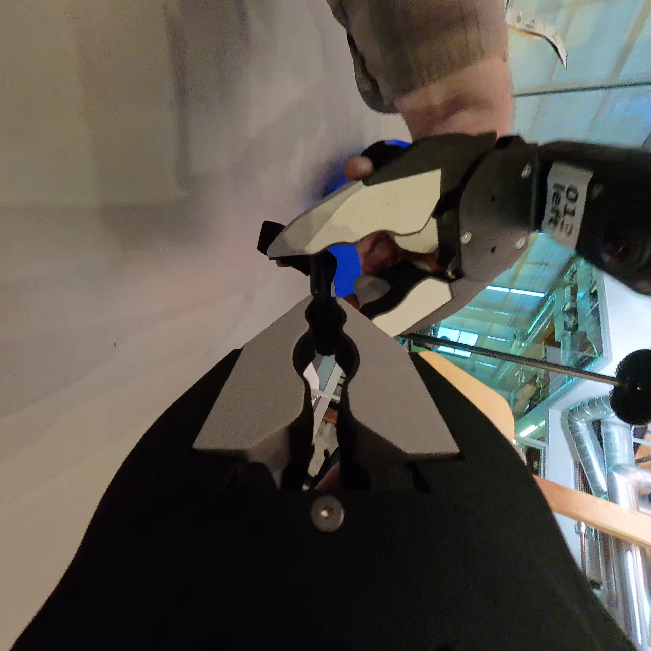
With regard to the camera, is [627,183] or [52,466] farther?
[52,466]

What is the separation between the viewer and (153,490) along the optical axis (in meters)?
0.056

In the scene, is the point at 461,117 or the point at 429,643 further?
the point at 461,117

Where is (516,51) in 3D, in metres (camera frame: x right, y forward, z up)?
(2.410, 3.451, 3.468)

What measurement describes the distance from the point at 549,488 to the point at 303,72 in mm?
2945

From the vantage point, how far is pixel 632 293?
114.47 inches

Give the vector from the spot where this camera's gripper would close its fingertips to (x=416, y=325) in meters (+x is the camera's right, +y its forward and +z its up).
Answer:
(0.059, 0.027, -0.015)

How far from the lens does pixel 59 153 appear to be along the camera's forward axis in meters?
0.132

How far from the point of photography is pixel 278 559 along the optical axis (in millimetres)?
44

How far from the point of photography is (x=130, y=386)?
0.618 feet

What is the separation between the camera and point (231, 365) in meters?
0.088

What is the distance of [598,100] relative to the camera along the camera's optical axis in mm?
3513

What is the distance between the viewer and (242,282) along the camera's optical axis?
26.6 centimetres

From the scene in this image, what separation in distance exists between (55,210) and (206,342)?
133mm

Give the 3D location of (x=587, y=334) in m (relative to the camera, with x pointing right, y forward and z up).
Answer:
(3.567, 3.715, -0.118)

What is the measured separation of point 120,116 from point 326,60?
0.895ft

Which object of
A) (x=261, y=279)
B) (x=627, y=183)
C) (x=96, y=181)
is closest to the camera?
(x=627, y=183)

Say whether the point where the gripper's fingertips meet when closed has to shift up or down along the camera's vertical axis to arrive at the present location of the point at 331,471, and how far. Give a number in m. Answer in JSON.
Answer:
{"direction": "down", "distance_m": 0.087}

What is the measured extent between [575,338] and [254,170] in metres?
5.652

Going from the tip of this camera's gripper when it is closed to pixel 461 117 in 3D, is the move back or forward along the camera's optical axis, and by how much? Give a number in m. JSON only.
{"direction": "forward", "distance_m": 0.025}

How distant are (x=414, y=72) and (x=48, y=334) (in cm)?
25.7

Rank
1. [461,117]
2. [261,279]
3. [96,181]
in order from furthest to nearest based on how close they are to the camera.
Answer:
[261,279], [461,117], [96,181]

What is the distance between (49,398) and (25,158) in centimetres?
11.9

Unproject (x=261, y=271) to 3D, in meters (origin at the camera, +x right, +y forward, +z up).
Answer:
(-0.068, 0.290, 0.057)

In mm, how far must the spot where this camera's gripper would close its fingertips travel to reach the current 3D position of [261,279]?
160

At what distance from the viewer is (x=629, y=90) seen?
10.992 feet

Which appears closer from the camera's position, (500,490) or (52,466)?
(500,490)
